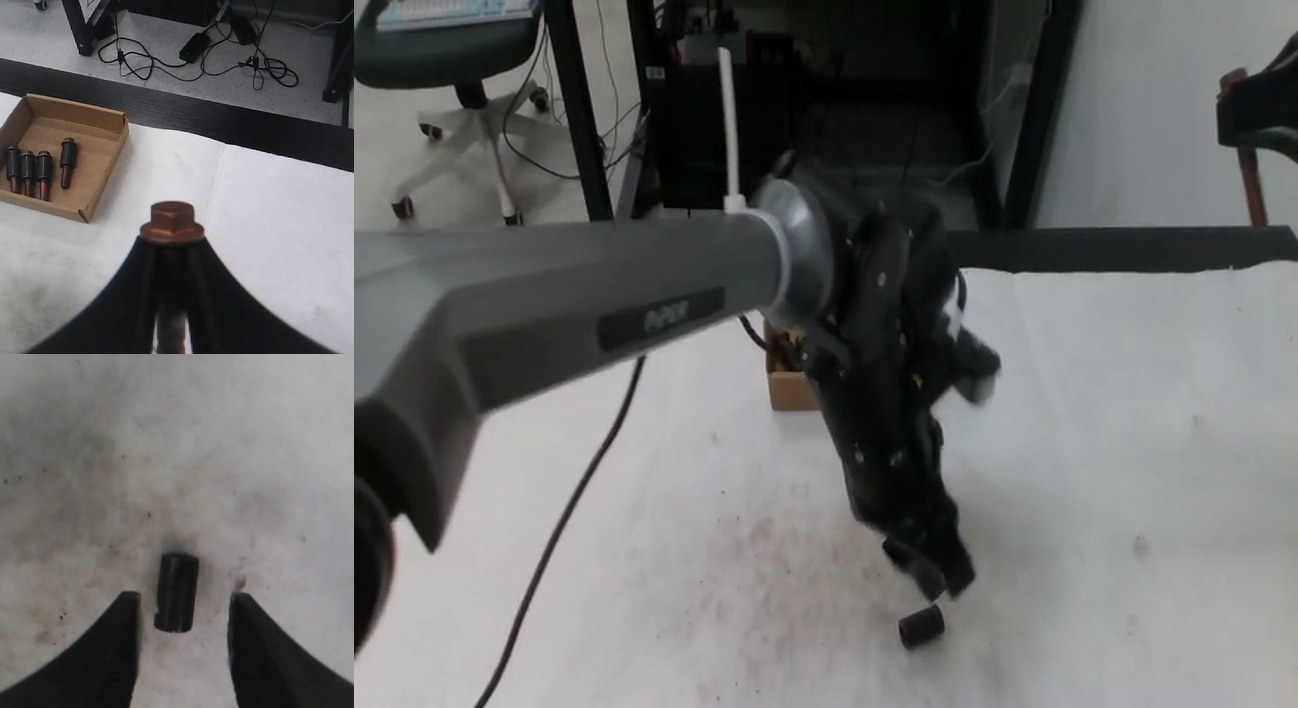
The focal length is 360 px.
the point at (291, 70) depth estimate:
61.0 in
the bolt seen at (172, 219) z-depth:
4.3 in
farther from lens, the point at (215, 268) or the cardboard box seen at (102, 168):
The cardboard box seen at (102, 168)
